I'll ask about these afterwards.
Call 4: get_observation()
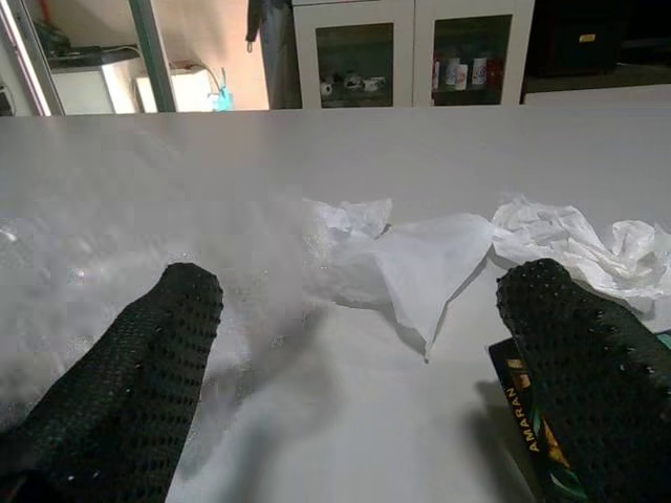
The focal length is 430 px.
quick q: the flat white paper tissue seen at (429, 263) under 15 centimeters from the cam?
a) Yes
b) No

b)

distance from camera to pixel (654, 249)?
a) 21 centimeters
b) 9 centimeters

a)

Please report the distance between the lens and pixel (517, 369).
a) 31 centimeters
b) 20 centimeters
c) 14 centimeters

c)

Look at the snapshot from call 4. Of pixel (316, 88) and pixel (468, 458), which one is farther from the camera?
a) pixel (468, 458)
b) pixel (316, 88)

b)

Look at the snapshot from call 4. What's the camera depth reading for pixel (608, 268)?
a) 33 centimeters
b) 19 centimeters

b)

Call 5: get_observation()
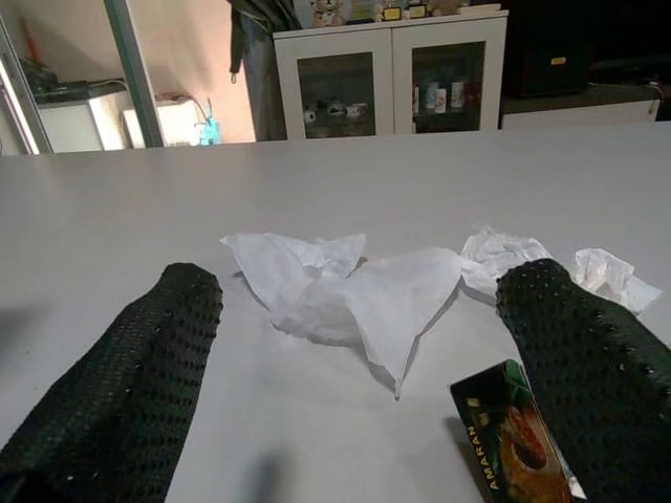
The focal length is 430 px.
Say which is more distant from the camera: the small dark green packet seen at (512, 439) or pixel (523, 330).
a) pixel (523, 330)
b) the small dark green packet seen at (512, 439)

b)

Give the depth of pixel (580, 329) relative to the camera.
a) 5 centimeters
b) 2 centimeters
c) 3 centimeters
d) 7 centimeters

d)

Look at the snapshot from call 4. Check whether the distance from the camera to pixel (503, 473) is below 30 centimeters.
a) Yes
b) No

a)

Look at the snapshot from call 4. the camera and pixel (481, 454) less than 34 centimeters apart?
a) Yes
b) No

a)

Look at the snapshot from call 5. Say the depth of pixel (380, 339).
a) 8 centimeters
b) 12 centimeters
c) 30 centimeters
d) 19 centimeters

d)

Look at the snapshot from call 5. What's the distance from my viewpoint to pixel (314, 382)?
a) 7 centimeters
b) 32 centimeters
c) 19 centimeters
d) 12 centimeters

c)

